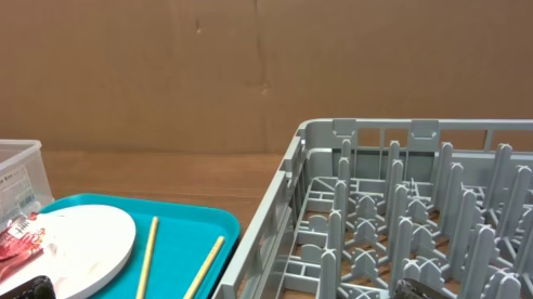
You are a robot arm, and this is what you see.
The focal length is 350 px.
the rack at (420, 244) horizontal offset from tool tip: right: 8 inches
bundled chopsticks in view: false
